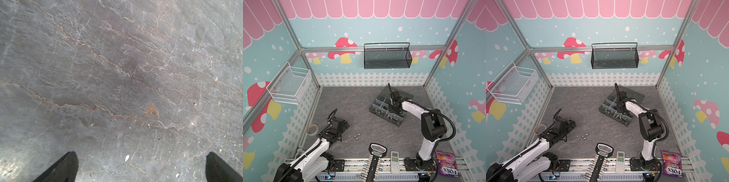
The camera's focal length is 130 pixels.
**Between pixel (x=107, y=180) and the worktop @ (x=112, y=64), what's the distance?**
11.6cm

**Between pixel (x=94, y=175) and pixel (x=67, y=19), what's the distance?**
15.1cm

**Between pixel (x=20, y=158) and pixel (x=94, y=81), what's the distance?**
8.5cm

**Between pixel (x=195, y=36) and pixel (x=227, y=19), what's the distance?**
10.8cm

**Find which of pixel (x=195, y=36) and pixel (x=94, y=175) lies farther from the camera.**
Pixel (x=195, y=36) is the farther one.

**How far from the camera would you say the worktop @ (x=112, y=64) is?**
Estimated at 15.1cm.

